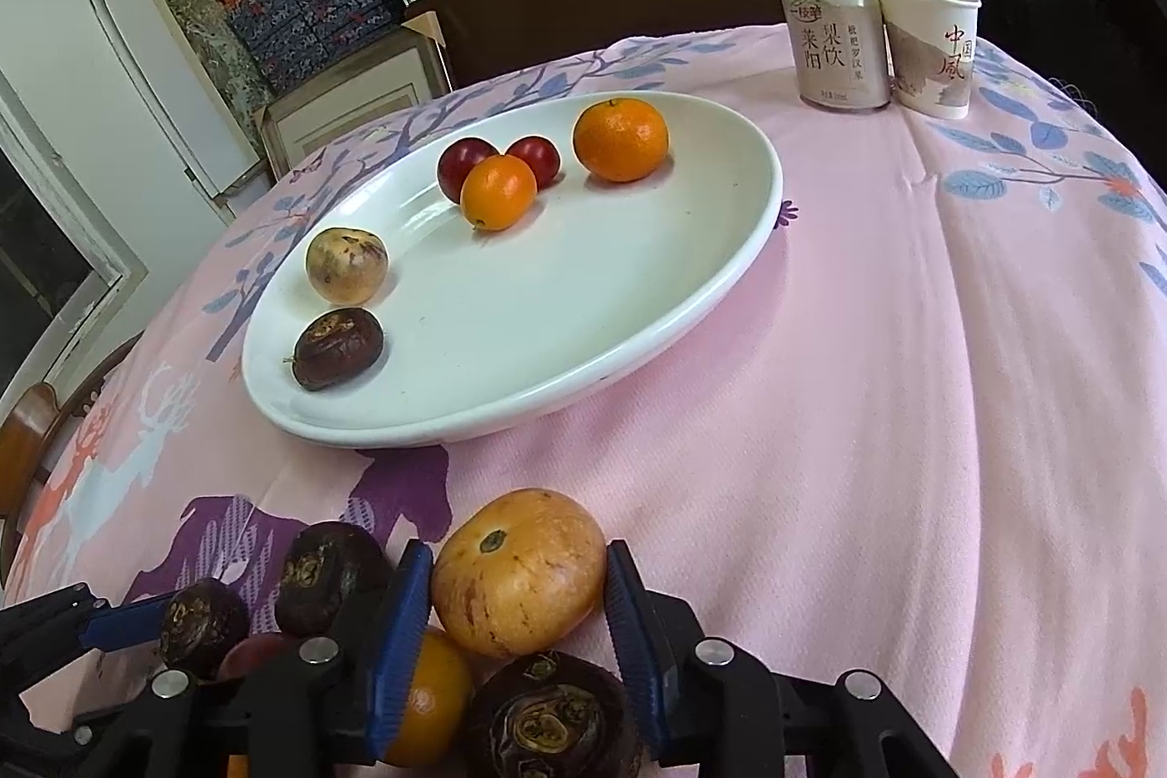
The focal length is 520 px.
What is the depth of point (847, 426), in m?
0.125
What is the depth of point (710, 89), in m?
0.289
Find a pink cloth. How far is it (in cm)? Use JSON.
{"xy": [892, 398], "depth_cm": 12.2}
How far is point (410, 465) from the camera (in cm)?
18.1
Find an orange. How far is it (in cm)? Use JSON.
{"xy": [621, 138], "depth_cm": 20.8}
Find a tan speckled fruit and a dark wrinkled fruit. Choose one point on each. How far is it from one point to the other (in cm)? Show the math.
Tan speckled fruit: pixel (521, 568), depth ≈ 10.5 cm
Dark wrinkled fruit: pixel (336, 360), depth ≈ 19.6 cm
Difference across the image ≈ 9.2 cm
Depth difference = 19.6 - 10.5 = 9.1 cm
Distance = sqrt(difference across the image^2 + depth difference^2) = sqrt(9.2^2 + 9.1^2) = 12.9 cm
